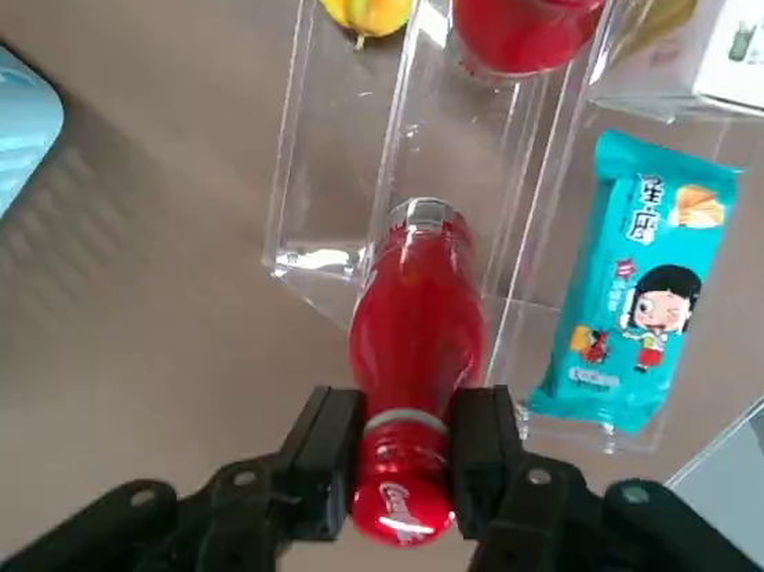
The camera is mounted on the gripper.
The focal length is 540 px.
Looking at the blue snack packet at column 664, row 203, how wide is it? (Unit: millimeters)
48
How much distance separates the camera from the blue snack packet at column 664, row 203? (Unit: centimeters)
19.8
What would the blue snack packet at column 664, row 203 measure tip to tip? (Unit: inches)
4.5
